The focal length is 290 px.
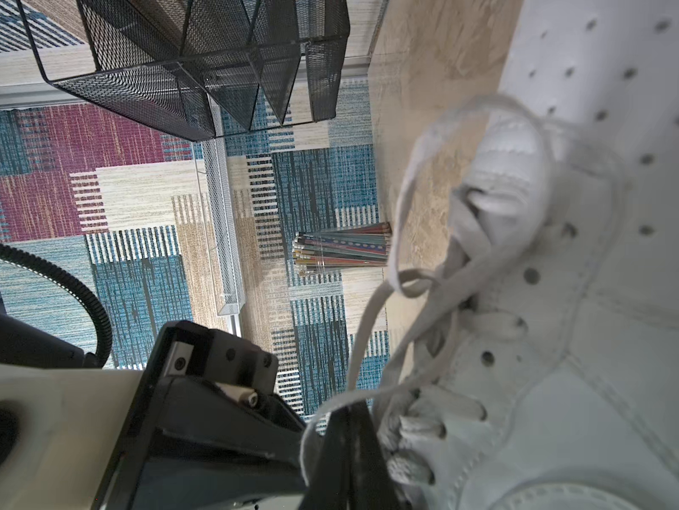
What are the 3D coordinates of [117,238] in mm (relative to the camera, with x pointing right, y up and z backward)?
(-541, 38, -718)

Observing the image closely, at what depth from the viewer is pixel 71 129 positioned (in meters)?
0.68

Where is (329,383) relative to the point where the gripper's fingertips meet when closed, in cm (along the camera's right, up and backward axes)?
(-2.9, -28.8, -71.6)

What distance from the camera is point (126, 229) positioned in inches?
28.18

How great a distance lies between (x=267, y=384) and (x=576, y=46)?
0.19 m

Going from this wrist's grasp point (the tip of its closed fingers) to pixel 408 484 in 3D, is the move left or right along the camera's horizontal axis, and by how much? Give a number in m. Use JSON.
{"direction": "right", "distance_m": 0.019}

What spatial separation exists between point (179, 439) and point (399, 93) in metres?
0.42

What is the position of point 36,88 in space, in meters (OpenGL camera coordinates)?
(-0.644, 0.333, -0.627)

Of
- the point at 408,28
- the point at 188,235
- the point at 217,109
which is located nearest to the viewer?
the point at 408,28

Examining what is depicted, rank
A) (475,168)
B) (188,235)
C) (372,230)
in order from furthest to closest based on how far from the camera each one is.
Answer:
(188,235) → (372,230) → (475,168)

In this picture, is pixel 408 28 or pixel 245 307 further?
pixel 245 307

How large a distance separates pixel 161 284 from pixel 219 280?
0.14 metres

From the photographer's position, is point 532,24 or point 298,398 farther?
point 298,398

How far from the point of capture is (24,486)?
9.5 cm

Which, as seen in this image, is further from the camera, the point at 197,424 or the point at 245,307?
the point at 245,307

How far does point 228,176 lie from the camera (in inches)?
28.02

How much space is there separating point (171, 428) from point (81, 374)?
0.04 metres

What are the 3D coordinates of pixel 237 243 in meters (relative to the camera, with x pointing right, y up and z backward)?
(-0.254, 0.028, -0.727)

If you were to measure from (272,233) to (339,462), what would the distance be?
27.51 inches

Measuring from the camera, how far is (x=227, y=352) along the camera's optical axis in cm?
17.5

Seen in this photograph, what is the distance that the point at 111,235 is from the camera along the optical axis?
2.351 ft

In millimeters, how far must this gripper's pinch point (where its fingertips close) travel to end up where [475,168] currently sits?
86

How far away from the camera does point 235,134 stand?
2.281 ft

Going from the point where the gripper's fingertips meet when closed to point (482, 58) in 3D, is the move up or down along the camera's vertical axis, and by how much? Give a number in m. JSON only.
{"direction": "up", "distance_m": 0.176}

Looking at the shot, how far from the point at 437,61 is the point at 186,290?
2.383 feet

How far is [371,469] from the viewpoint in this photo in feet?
0.21

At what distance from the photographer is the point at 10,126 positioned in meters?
0.67
